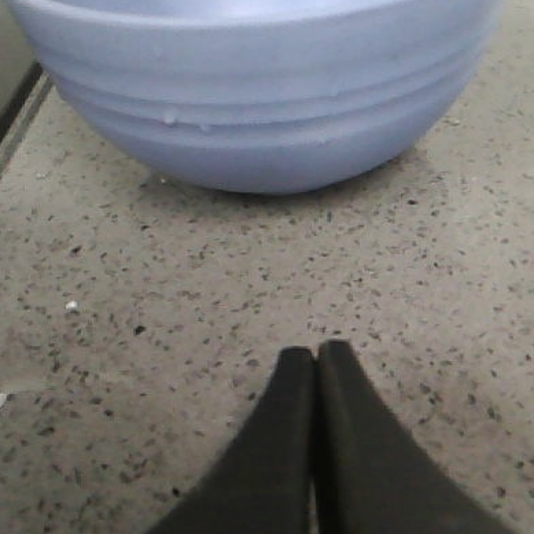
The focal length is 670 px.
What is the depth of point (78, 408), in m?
0.16
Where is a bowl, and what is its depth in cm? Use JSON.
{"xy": [262, 48], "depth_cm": 14.6}
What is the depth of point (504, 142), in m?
0.24
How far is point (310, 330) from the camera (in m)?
0.17
